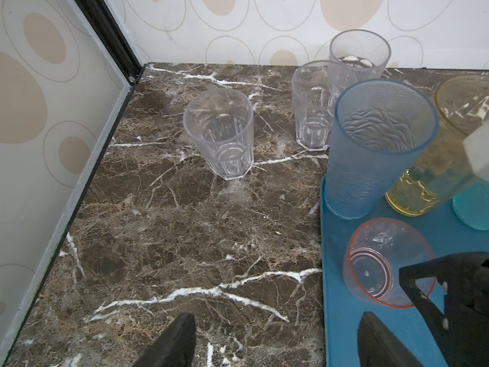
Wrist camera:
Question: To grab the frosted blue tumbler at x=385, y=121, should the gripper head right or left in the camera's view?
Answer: right

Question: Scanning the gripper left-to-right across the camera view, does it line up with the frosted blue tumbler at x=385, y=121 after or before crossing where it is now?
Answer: after

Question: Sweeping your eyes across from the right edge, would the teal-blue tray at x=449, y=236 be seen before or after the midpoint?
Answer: before

